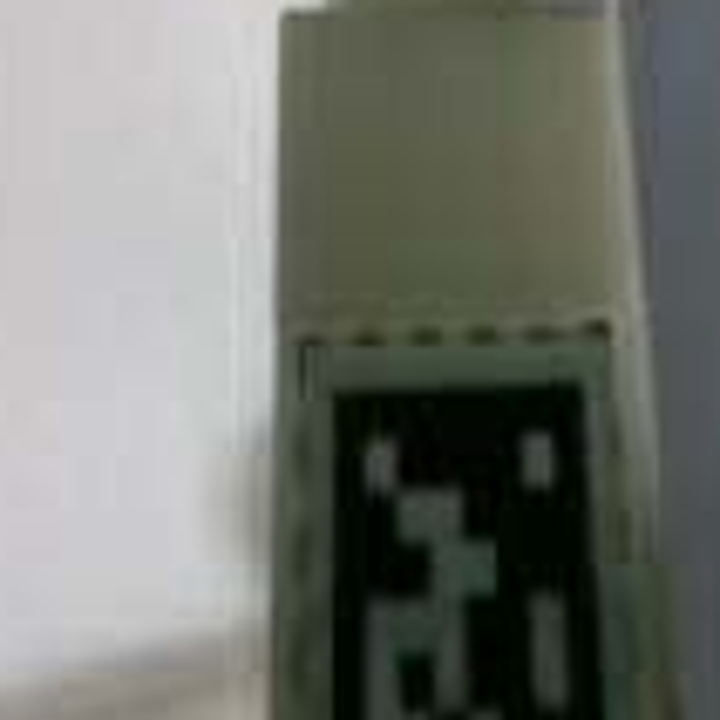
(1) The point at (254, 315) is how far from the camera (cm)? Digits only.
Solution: 22.9
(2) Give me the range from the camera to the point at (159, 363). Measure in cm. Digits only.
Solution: 23.0
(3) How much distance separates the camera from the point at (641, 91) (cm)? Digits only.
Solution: 22.3
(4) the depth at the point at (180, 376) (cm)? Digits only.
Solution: 23.2
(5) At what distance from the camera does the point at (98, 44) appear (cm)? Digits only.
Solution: 20.0
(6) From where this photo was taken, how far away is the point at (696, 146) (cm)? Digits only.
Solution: 23.0
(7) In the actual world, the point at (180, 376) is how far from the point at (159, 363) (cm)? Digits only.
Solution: 0.5
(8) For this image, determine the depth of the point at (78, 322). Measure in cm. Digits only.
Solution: 22.3
